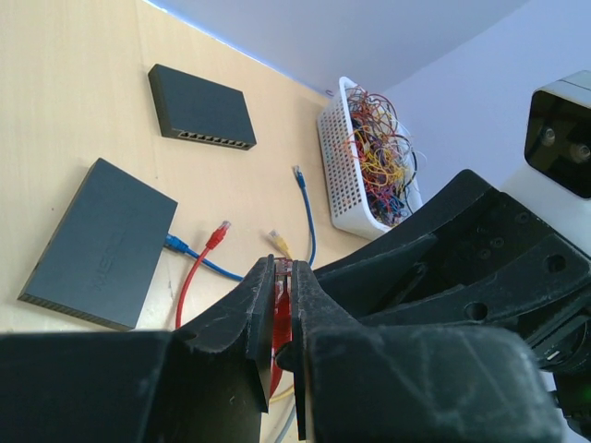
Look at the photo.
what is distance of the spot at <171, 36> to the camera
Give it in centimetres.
55.7 cm.
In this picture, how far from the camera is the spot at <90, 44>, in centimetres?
44.7 cm.
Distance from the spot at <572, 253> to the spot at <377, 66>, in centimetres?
80.0 cm.
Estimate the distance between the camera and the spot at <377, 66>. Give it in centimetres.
83.2 cm.
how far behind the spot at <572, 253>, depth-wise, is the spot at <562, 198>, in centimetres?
2.6 cm.
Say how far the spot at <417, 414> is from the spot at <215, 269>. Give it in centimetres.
45.5 cm.
